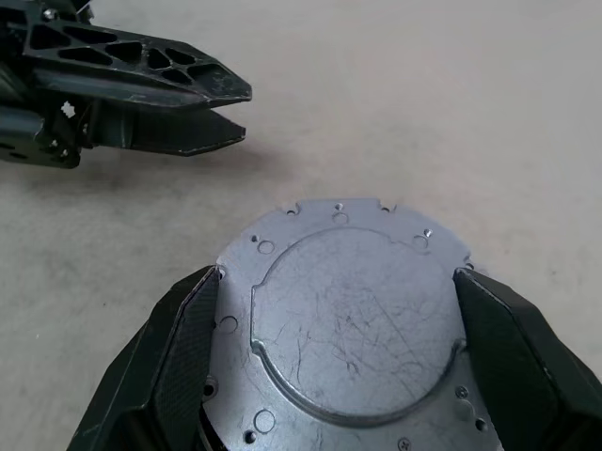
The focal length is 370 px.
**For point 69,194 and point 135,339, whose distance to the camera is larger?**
Point 69,194

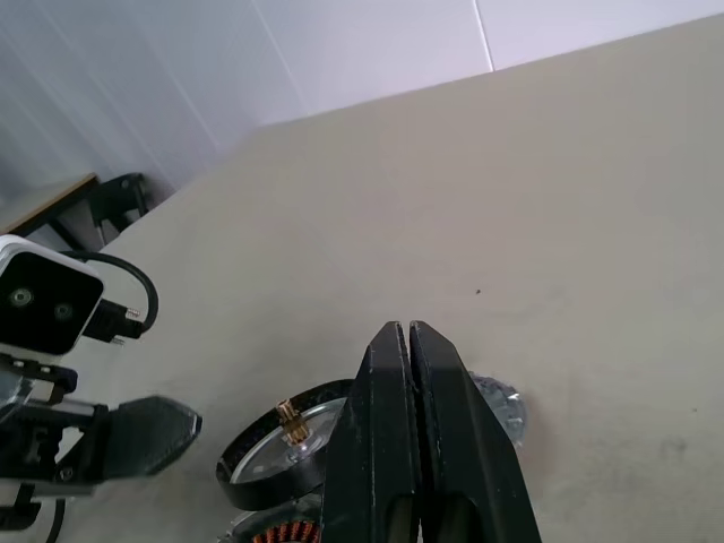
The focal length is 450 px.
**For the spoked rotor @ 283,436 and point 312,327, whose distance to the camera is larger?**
Point 312,327

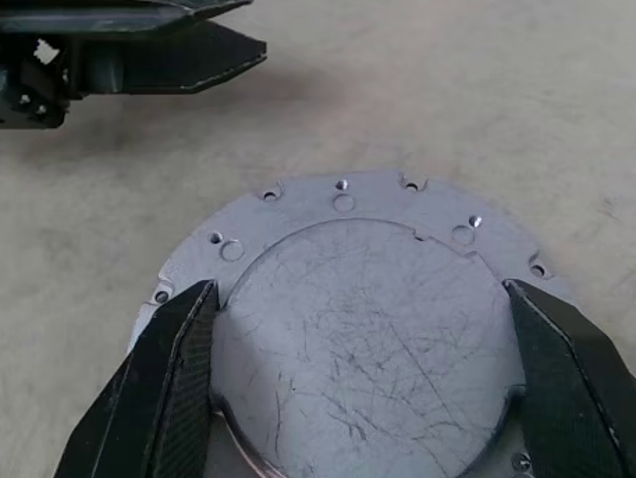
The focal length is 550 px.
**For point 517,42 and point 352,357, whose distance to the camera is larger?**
Point 517,42

